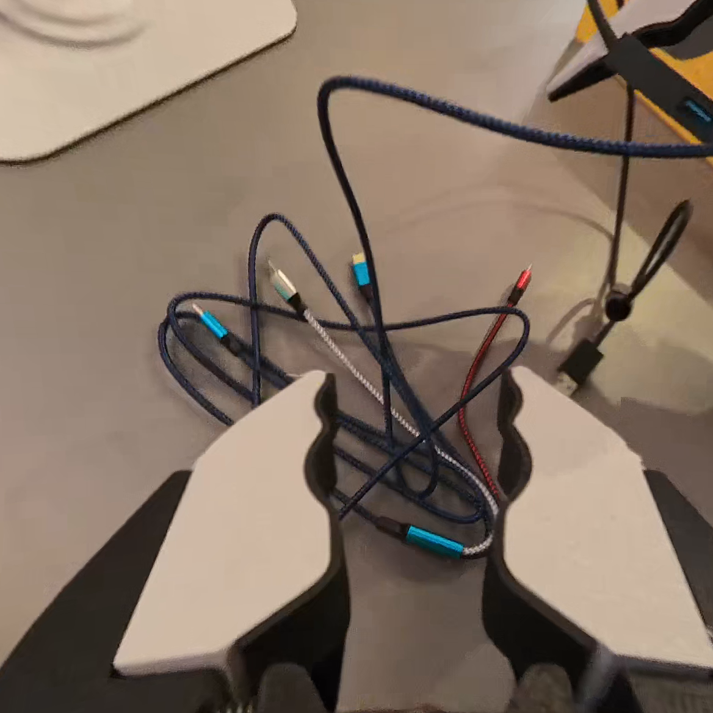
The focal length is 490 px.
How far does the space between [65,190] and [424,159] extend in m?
0.203

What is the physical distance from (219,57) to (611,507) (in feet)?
1.171

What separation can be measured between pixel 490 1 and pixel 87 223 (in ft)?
1.197

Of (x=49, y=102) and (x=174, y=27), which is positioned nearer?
(x=49, y=102)

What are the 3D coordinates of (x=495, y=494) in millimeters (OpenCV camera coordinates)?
(70, 70, 231)

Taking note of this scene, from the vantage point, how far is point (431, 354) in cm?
26.6

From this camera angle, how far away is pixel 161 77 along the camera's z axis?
32.4 centimetres

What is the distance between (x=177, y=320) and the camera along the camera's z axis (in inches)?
10.02

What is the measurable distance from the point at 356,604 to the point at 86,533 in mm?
113

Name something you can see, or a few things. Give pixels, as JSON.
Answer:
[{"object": "plugged cable", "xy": [467, 120]}]

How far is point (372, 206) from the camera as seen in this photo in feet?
1.013

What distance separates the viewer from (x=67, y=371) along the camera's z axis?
0.778 feet

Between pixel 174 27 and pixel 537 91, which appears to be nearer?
pixel 174 27

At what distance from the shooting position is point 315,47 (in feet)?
1.200

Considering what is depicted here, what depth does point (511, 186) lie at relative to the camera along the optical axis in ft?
1.100

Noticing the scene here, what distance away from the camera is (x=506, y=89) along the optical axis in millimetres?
381

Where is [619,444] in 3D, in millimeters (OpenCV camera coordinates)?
(52, 18, 89)
